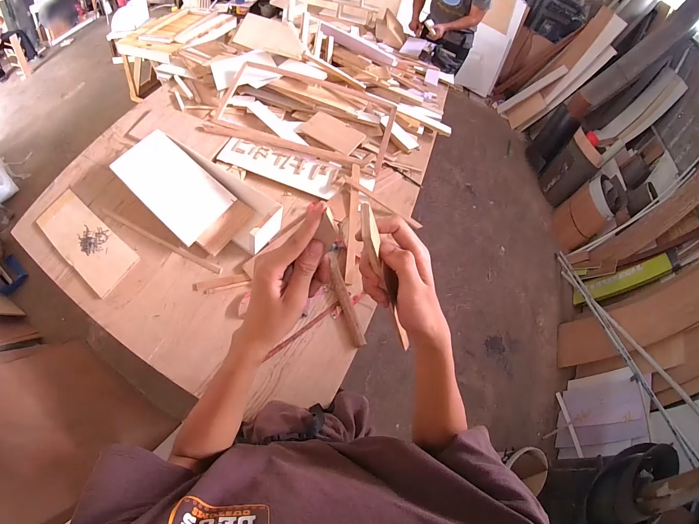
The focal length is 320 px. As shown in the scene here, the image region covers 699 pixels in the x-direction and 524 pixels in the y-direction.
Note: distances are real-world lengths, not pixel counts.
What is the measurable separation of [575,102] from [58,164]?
166.13 inches

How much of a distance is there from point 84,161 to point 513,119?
11.152 feet

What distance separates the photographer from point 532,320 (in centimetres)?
185.5

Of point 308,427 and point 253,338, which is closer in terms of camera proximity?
point 253,338

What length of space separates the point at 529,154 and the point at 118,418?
3.385 metres

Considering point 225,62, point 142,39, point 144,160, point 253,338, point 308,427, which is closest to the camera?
point 253,338

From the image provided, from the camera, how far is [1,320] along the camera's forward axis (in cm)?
98.9

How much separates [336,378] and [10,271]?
1861mm

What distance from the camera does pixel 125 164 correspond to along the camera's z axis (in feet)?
2.454

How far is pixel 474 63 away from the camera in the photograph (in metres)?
2.788

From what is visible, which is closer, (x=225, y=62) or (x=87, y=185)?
(x=87, y=185)

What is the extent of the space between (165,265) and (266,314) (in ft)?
2.088

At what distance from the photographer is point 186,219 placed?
79.2cm

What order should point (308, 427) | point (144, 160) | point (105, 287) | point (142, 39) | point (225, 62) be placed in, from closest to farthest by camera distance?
point (308, 427)
point (105, 287)
point (144, 160)
point (225, 62)
point (142, 39)

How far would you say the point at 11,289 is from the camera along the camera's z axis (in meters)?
1.052

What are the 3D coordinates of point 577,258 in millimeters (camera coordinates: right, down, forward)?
(1779, 19, 2036)

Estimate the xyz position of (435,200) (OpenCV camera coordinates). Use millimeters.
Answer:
(574, -394, 2059)

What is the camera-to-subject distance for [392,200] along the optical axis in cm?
108.5

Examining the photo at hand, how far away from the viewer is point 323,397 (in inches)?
29.26

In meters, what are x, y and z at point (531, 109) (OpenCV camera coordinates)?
(1.840, -1.388, 2.518)

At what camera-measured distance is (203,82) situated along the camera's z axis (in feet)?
3.597

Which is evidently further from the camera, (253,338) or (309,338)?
(309,338)

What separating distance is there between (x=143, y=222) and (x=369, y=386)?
1211mm
